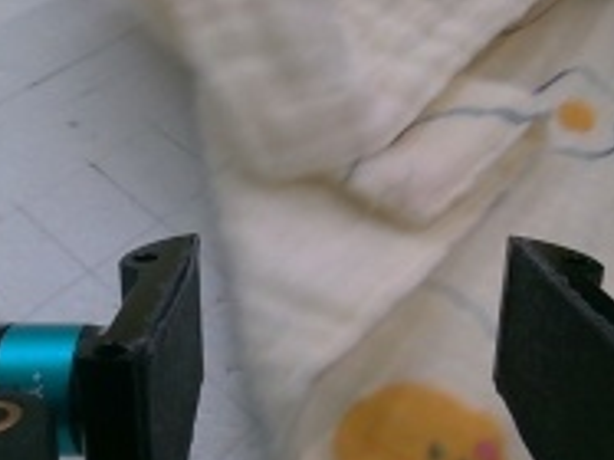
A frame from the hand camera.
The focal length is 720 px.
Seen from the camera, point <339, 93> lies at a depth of 158 mm.
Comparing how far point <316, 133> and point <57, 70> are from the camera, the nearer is point <316, 133>.
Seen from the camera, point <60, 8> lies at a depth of 206 mm.
